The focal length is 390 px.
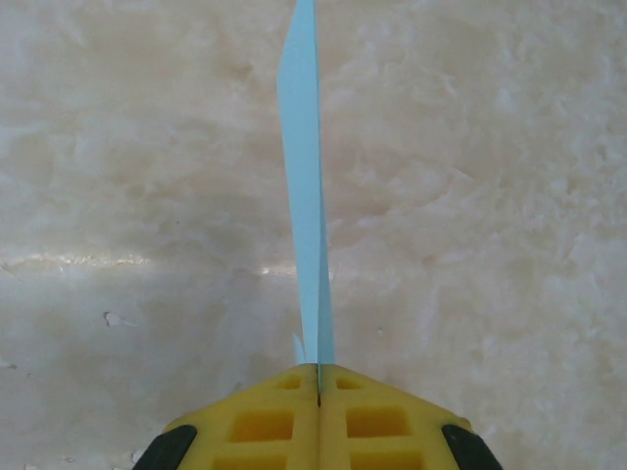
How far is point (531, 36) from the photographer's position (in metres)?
0.299

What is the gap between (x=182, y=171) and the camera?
210 millimetres

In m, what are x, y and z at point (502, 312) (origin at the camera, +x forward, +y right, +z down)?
(0.282, 0.138, 0.054)

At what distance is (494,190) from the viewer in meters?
0.282

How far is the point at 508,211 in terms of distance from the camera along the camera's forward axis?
286 mm

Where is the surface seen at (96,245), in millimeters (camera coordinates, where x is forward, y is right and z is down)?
(195, -111, 3)

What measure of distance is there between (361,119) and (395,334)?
0.141 metres

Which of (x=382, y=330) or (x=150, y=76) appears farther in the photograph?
(x=382, y=330)

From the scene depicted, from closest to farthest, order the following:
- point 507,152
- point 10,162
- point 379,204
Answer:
1. point 10,162
2. point 379,204
3. point 507,152

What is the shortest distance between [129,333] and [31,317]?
0.045 meters

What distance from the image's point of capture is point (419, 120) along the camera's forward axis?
26.2cm

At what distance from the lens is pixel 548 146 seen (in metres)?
0.302

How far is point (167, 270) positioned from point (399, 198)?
150 millimetres

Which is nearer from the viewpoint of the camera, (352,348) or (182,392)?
(182,392)

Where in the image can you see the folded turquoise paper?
(306, 196)

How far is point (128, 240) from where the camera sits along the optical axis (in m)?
0.200

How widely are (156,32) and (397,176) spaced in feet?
0.539

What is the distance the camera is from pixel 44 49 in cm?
18.9
